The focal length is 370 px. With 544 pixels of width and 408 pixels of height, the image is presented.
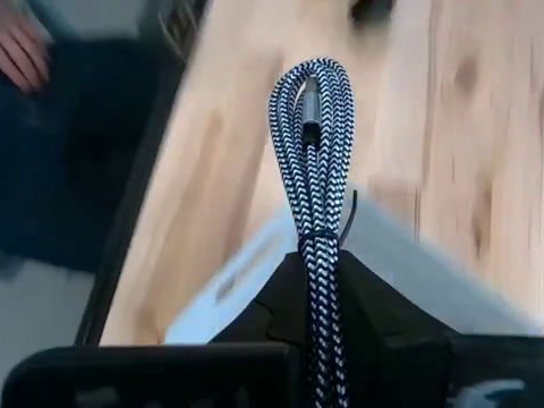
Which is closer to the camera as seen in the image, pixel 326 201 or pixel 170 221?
pixel 326 201

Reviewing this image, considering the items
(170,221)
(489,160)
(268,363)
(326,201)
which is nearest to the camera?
(268,363)

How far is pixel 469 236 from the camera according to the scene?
9.94 inches

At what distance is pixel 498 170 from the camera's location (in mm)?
262

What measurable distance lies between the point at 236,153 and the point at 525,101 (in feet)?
0.756

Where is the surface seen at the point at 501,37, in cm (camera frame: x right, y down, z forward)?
(18.9, -13.7, 29.6)

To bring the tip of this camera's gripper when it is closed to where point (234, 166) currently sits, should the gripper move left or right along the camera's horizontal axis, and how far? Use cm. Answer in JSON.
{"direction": "left", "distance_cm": 4.5}

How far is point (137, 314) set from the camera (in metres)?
0.289

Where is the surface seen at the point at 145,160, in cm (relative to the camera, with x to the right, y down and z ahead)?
(-11.4, -4.0, 33.5)

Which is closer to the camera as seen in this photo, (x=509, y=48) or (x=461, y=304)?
(x=461, y=304)

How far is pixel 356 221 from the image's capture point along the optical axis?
27.3 cm

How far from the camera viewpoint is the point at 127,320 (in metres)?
0.290

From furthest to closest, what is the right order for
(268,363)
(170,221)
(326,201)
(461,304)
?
(170,221), (461,304), (326,201), (268,363)

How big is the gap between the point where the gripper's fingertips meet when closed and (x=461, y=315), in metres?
0.179

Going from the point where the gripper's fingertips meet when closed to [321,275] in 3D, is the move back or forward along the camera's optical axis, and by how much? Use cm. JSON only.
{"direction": "back", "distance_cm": 2.1}

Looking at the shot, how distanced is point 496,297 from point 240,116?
242 mm

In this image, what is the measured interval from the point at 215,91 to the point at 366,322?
31.3 cm

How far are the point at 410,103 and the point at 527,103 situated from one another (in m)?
0.085

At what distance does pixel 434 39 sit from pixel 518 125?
0.102 meters

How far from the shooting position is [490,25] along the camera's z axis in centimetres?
30.2

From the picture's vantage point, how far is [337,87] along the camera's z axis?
4.45 inches

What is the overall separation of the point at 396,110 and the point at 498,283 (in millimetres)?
149

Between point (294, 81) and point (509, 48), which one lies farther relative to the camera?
point (509, 48)

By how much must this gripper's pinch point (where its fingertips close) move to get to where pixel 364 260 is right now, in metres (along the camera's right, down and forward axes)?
(0.054, 0.022, 0.155)

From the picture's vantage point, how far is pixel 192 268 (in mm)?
291

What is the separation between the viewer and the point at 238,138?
1.050ft

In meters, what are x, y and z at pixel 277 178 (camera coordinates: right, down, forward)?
(0.004, -0.021, 0.299)
